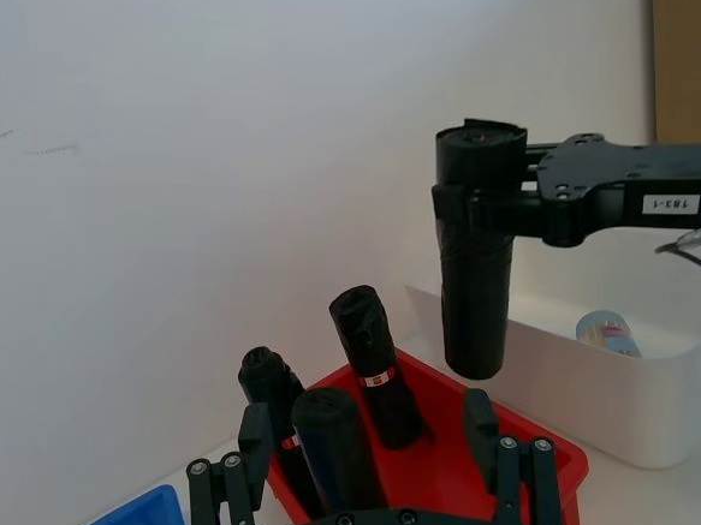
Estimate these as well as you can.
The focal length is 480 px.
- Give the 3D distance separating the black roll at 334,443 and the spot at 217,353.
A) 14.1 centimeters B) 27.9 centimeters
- B)
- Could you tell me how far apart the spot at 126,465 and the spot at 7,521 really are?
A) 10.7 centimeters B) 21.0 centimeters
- A)
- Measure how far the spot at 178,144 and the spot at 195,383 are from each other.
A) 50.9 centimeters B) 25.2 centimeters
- B)
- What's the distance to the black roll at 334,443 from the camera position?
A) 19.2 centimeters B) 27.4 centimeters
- B)
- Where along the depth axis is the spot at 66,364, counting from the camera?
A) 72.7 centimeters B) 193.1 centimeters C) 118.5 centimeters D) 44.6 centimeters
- D)
